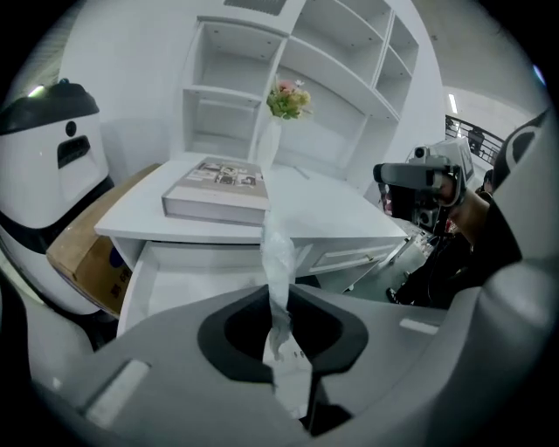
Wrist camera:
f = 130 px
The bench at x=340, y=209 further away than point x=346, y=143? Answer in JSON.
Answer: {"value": false}
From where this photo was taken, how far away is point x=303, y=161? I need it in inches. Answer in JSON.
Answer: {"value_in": 30.7}
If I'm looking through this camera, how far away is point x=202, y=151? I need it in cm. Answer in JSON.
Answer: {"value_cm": 57.0}
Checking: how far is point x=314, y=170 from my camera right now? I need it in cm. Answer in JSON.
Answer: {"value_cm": 83.8}
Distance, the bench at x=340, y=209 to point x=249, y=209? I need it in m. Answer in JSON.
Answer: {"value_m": 0.332}
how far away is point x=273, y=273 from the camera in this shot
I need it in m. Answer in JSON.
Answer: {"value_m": 0.095}
